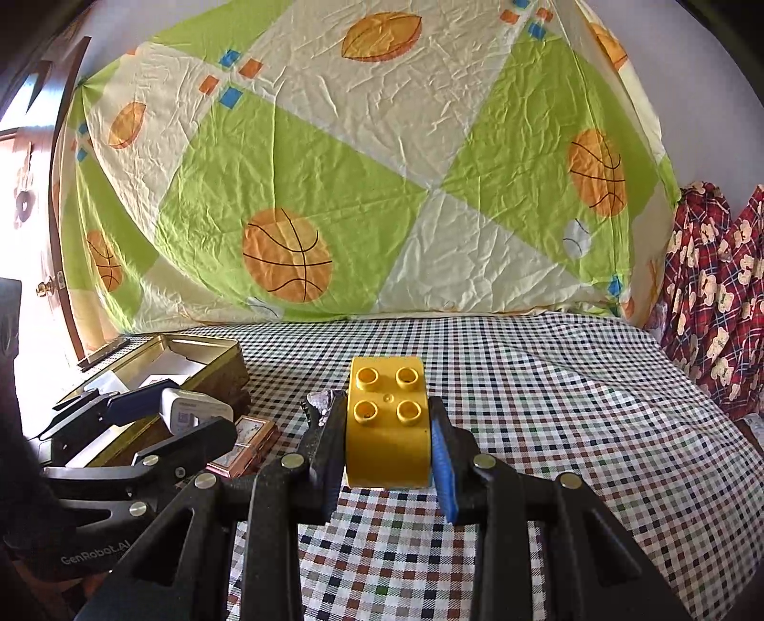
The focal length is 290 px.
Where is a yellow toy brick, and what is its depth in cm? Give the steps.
Pixel: (388, 414)
Endpoints: (347, 422), (429, 422)
Apparent size = 429 - 347 = 82 px
Physical size ~ 3.0 cm
Depth = focal length * physical size / apparent size = 290 * 3.0 / 82 = 10.6 cm
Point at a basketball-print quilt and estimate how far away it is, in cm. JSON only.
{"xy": [274, 160], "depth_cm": 38.2}
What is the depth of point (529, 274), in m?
0.431
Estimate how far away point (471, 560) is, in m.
0.127
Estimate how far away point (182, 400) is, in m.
0.119
